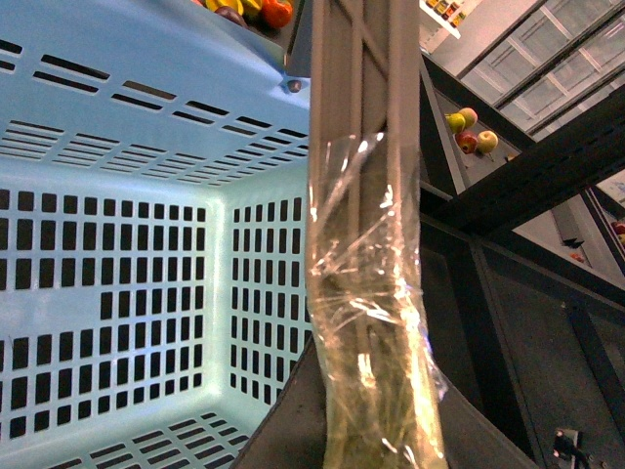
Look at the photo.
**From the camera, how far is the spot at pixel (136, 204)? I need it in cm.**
About 31.7 cm

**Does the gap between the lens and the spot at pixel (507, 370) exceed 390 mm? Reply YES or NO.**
YES

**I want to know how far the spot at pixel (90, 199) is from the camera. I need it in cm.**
About 29.2 cm

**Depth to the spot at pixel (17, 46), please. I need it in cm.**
About 13.2 cm

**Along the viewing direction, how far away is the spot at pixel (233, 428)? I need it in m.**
About 0.313 m

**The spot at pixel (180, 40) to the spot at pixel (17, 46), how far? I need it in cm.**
About 5.6 cm

